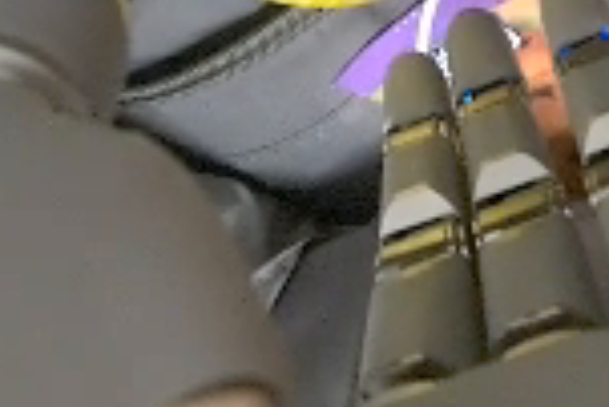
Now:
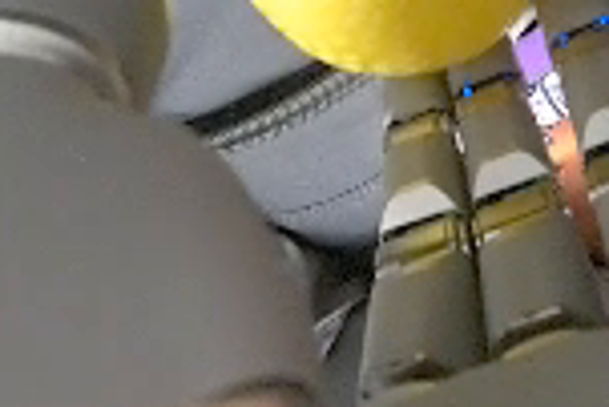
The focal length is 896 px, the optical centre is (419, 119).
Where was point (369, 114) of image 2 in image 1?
[313, 57]
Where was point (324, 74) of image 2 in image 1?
[267, 17]
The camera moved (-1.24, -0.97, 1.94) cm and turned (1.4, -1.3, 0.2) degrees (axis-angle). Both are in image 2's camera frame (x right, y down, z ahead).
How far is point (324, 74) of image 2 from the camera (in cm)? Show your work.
Same point in image 1: (267, 17)
Lens distortion: small, but non-square pixels can throw off triangulation
Estimated depth: about 24.7 cm
